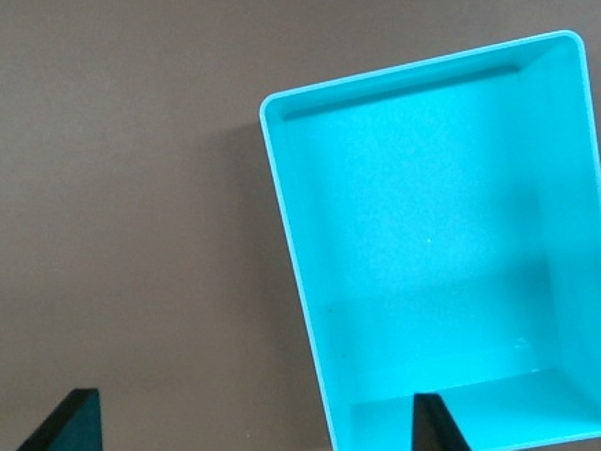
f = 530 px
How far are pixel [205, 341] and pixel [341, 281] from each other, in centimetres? 15 cm
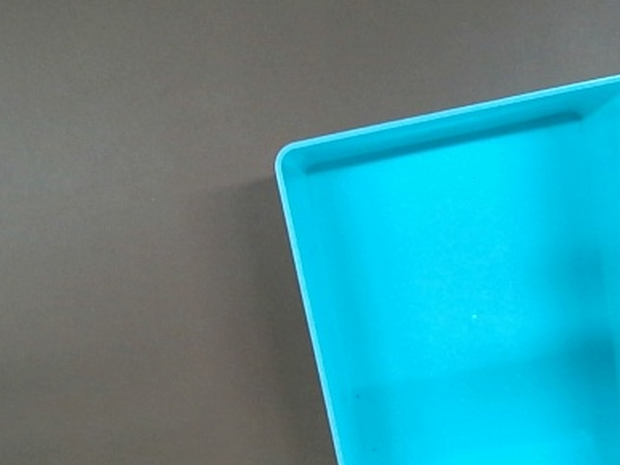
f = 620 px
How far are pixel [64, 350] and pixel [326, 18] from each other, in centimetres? 35 cm
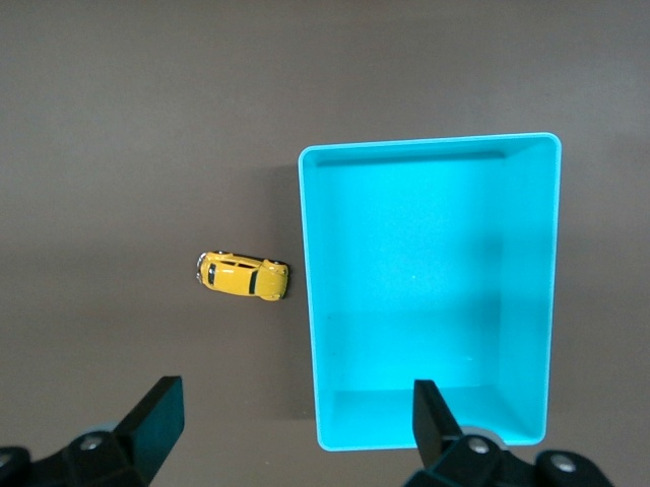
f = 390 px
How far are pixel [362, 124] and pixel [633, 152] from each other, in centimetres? 32 cm
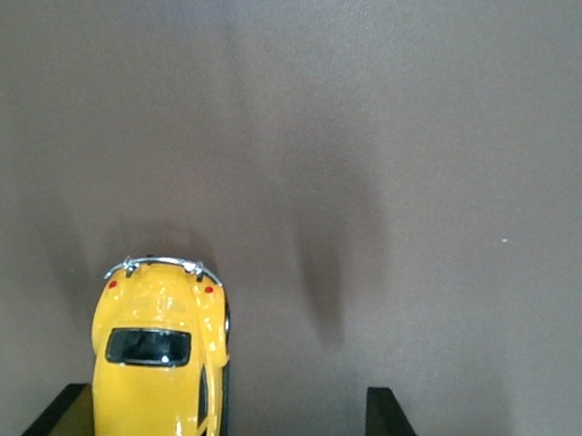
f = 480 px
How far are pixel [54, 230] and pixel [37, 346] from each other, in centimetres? 5 cm
